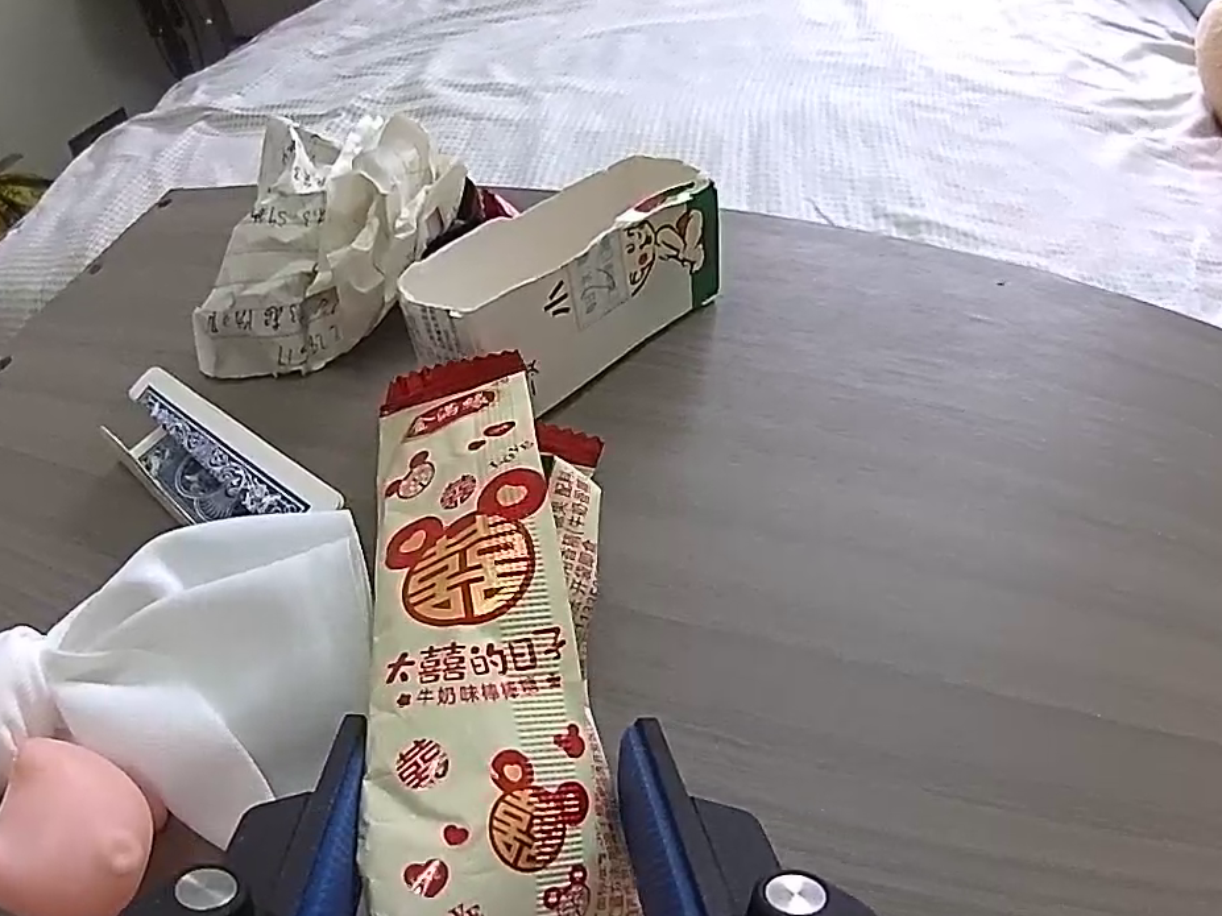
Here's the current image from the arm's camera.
If the robot picked up the torn-open carton near (576, 281), which horizontal direction would it need to carry it to reach the knotted white cloth near (210, 667)?
Answer:
left
The knotted white cloth near (210, 667) is fixed in place; which horizontal direction should the cream-and-red snack wrapper be shifted to reach it?
Answer:
left
Would you say the torn-open carton near (576, 281) is wider than 1.9 cm? Write 1 for yes and 0 for no.
Answer:
1
Does the torn-open carton near (576, 281) have to move farther from or closer to the camera to get to the cream-and-red snack wrapper?
Answer:
closer
Assuming the torn-open carton near (576, 281) stays put, should the cream-and-red snack wrapper be carried down or up in the picture to reach it?
Answer:
up
Quick one: in the image, is the knotted white cloth near (210, 667) down or up from the cream-and-red snack wrapper?
Answer:
up
